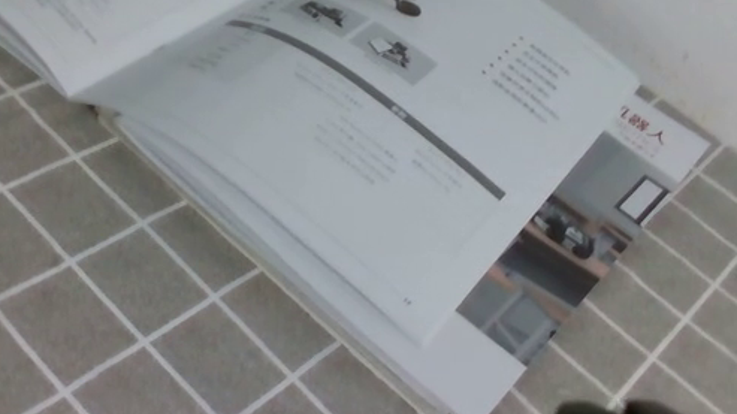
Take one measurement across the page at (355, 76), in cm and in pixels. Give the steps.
Real span ≈ 18.5 cm
Opposite edges: (260, 3), (532, 213)
Span in pixels = √((532 − 260)² + (213 − 3)²) = 344 px
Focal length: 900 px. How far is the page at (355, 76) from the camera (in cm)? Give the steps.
Depth = focal length × real span / span in pixels = 900 × 18.5 / 344 = 48.4 cm
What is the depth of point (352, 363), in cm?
38.1
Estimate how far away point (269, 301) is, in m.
0.39
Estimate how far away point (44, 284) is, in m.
0.36
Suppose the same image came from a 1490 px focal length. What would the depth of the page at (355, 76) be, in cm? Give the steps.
Depth = focal length × real span / span in pixels = 1490 × 18.5 / 344 = 80.1 cm
